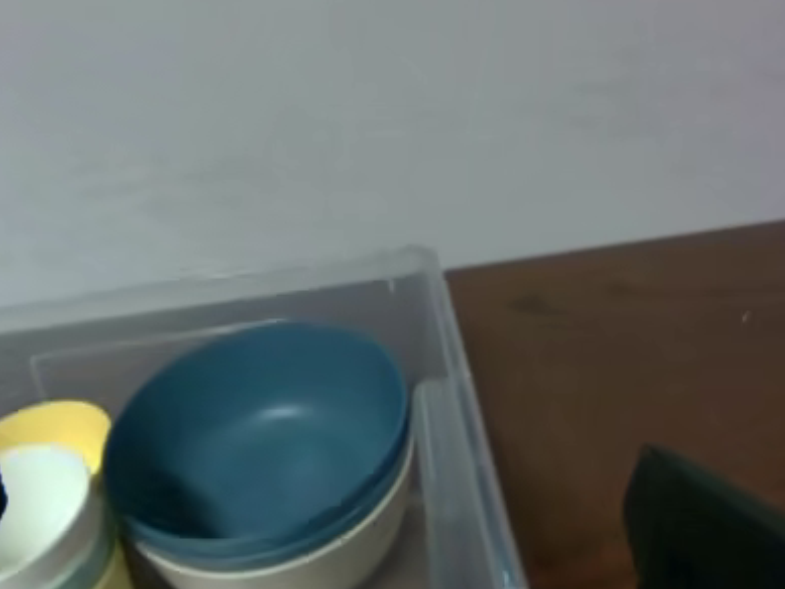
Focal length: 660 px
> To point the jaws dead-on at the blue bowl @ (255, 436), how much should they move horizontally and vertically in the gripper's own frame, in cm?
Left 3.2 centimetres, down 20.3 centimetres
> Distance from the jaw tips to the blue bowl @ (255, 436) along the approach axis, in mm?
253 millimetres
